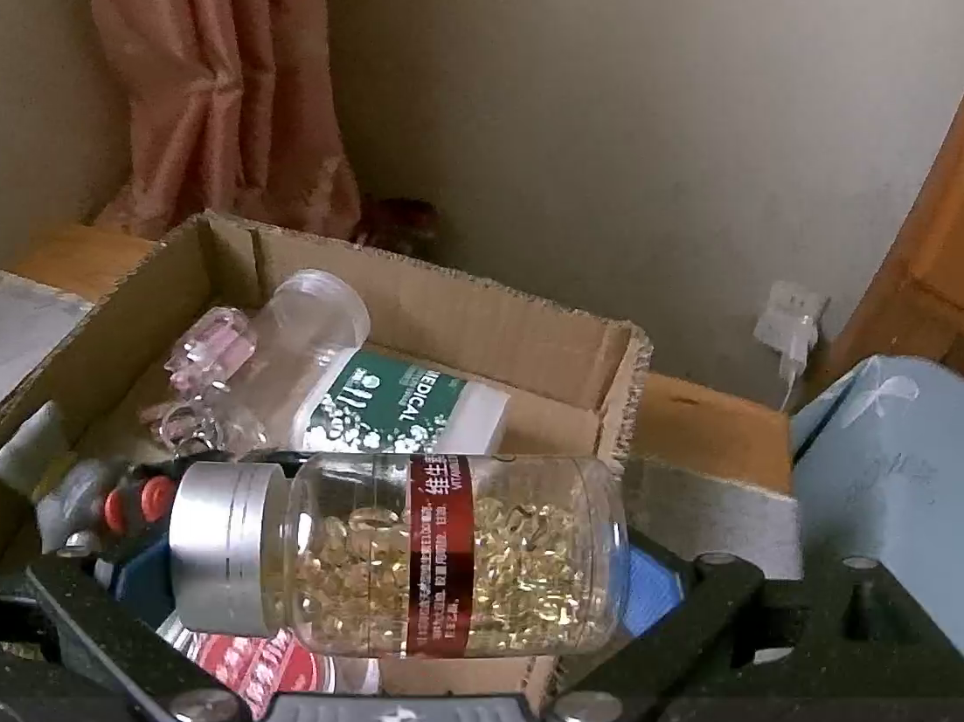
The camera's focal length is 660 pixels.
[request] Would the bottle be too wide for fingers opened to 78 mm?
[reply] nope
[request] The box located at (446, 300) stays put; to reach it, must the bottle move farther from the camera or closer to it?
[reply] farther
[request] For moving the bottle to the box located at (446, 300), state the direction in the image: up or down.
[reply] up
